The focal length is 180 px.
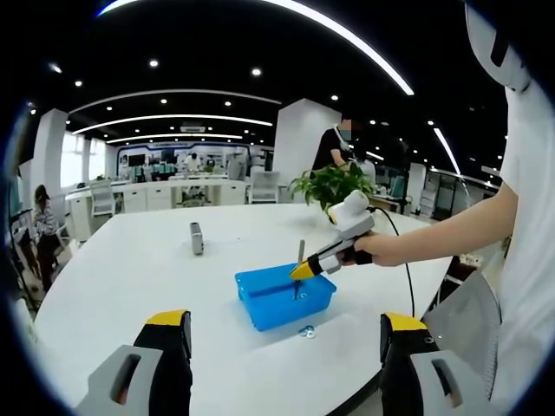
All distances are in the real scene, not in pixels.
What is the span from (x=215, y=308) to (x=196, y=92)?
388.0cm

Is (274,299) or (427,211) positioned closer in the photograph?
(274,299)

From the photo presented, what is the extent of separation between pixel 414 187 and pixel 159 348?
6.23 m

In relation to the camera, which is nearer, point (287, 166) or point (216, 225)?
point (216, 225)

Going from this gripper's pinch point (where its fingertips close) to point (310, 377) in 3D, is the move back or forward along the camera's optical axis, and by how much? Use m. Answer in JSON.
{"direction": "forward", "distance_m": 0.071}

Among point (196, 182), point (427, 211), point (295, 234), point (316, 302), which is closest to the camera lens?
point (316, 302)

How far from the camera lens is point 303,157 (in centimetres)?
306.2

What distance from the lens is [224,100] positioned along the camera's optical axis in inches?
133.90

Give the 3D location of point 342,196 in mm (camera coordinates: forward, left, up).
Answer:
(753, -235, 125)

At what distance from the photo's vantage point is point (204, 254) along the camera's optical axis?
498 millimetres

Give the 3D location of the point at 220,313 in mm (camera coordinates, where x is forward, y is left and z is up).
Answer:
(293, 124, -161)

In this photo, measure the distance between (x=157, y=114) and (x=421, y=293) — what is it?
214.04 inches

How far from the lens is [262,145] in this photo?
17.281ft

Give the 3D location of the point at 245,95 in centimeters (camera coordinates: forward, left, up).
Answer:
(300.5, 86.9, 267.7)

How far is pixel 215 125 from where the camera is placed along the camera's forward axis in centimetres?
463.8

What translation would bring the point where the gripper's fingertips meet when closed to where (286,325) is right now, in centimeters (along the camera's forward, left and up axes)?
(17.1, 0.6, -11.6)

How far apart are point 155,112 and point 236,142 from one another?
2.68m

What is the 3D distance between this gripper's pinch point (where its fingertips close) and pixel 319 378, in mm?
172

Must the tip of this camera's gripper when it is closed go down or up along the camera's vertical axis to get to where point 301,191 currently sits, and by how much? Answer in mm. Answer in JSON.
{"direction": "up", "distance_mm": 217}

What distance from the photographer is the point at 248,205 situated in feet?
3.89

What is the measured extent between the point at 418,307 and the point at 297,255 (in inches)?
15.29

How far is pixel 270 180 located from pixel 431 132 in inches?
146.30

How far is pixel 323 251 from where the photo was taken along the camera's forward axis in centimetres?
34.8

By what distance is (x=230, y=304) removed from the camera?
1.055ft

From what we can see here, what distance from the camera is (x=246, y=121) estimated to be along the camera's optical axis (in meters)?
4.76

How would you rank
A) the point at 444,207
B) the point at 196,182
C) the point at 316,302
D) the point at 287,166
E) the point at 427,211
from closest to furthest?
the point at 316,302
the point at 196,182
the point at 287,166
the point at 444,207
the point at 427,211

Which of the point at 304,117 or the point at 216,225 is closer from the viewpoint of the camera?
the point at 216,225
